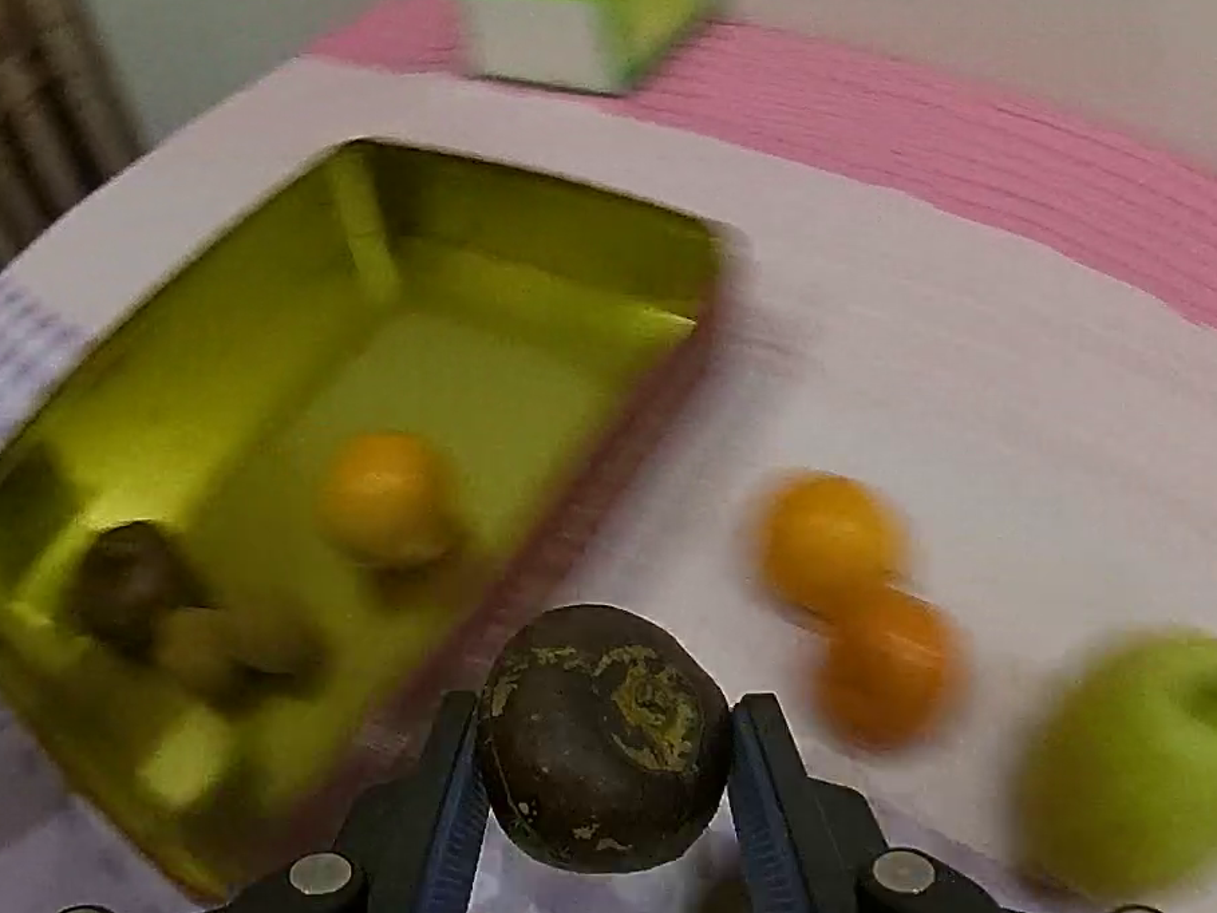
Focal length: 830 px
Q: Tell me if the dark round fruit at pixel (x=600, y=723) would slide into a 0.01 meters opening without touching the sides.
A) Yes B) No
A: B
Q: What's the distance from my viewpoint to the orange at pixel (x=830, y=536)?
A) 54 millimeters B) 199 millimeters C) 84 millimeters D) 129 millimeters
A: B
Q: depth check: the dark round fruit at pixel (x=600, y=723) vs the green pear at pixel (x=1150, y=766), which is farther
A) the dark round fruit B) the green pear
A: B
